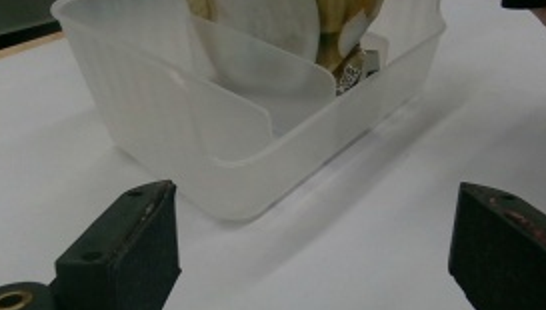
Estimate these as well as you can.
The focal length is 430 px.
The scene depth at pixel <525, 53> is forty centimetres.
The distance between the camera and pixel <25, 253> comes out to twenty-two centimetres.
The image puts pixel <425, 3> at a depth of thirty-two centimetres.
